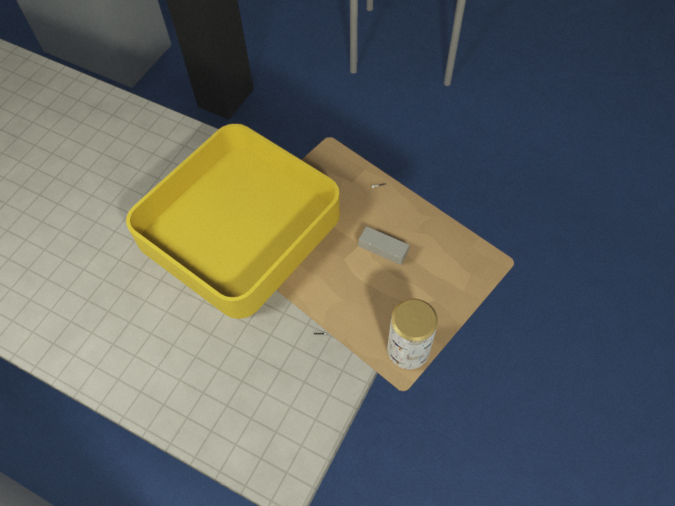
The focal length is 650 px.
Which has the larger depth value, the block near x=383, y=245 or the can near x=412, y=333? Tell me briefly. The block is the farther one.
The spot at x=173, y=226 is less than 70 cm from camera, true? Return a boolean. false
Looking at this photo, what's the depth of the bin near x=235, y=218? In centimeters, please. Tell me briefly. It's about 114.6 cm away.
